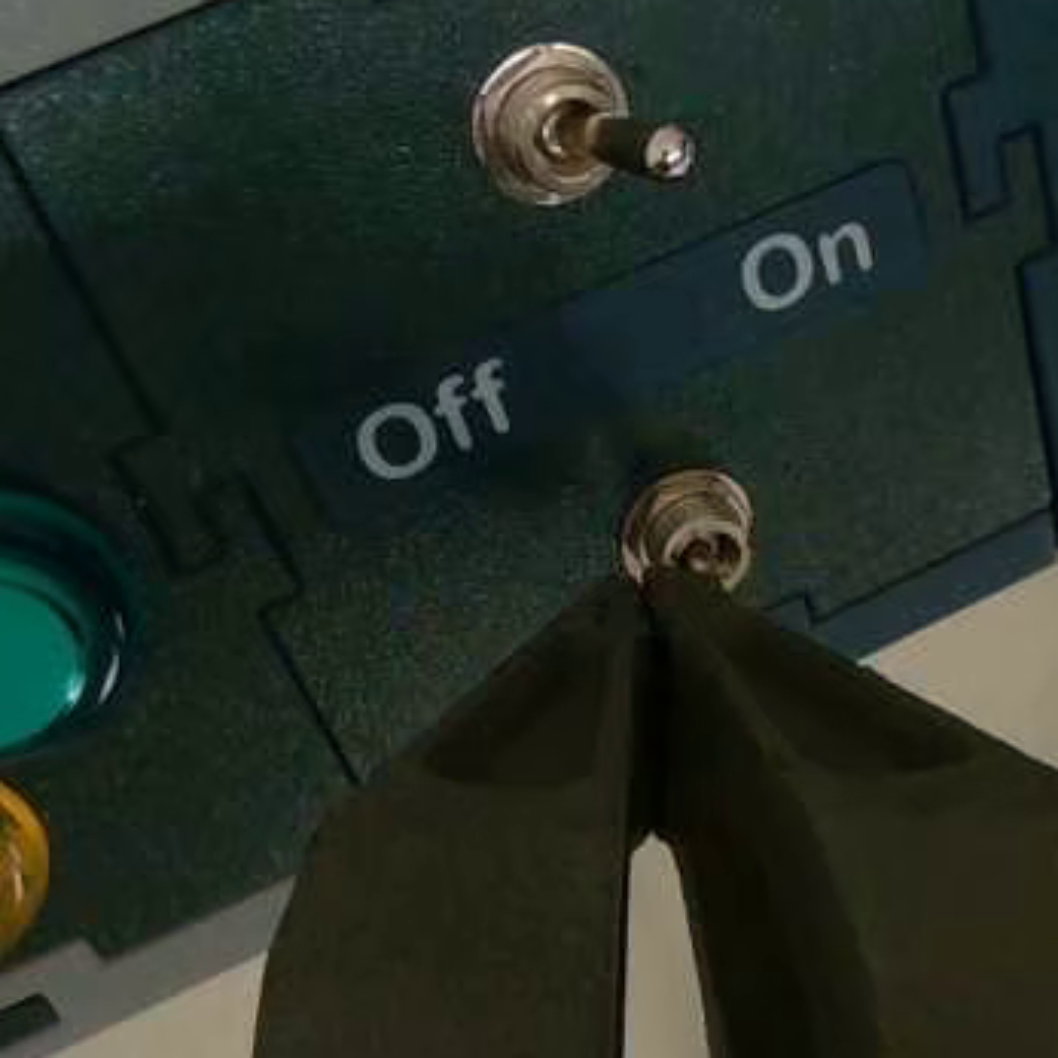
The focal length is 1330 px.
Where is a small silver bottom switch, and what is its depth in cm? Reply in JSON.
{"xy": [681, 529], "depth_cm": 15.8}
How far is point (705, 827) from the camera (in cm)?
11.6
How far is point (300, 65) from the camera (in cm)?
12.9
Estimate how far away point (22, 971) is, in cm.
16.1
